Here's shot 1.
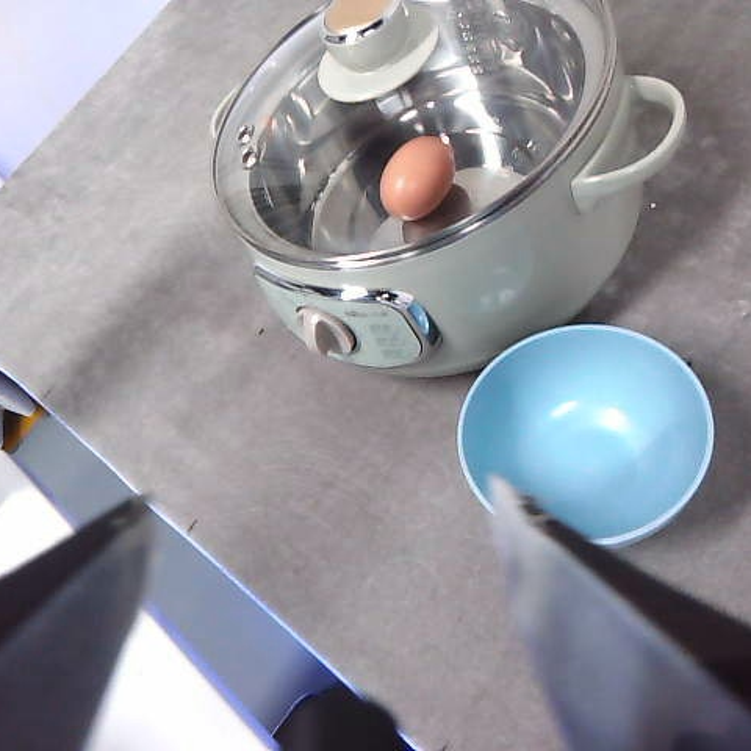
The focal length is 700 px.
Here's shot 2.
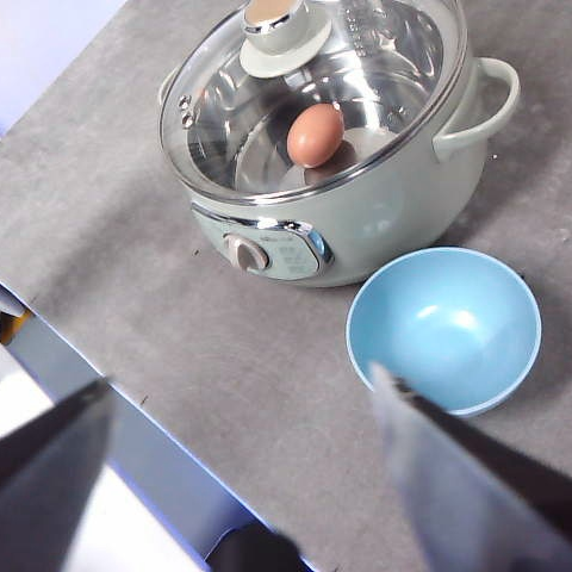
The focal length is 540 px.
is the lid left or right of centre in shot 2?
Right.

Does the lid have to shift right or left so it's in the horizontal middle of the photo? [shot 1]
Left.

